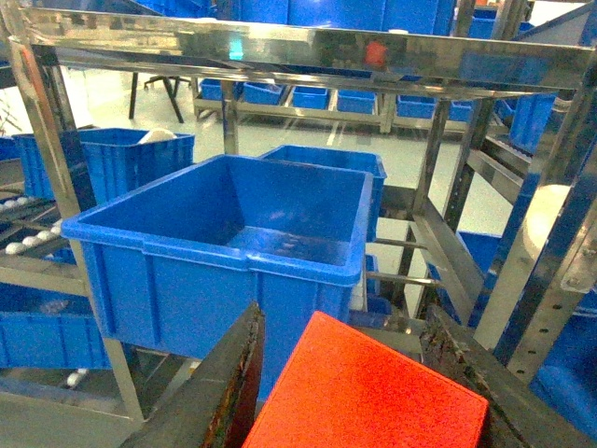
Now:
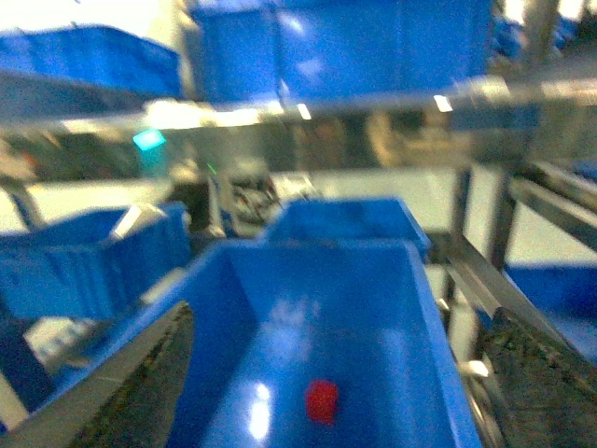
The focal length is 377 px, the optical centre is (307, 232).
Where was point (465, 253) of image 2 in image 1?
[426, 210]
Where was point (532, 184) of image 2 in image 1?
[488, 158]
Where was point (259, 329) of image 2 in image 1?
[244, 227]
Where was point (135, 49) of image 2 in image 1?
out of view
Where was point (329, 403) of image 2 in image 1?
hidden
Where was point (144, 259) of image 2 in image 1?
[157, 168]
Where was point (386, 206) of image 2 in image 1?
[364, 158]
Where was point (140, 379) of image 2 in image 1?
on the gripper
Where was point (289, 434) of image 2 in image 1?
hidden
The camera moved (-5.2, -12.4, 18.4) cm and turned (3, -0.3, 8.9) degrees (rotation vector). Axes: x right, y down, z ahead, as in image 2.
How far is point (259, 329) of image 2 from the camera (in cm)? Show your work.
In image 1: (244, 227)
Lens distortion: small
With the camera's turn undone = (244, 227) rotated by (-3, 0.3, -8.9) degrees = (247, 256)
Shift in y = 256 − 329 = -73 px
Pixels from centre = 256 − 232 = 24 px
Depth = (focal length × move down − pixels from centre × move ahead) / shift = (377 × (-12.4) − 24 × 18.4) / (-73) = (-4674.8 − 441.6) / (-73) = -5116.4 / (-73) = 70.1 cm
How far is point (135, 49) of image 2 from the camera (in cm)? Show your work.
In image 1: out of view, so can't triangulate
Estimated depth ≈ 72.2 cm
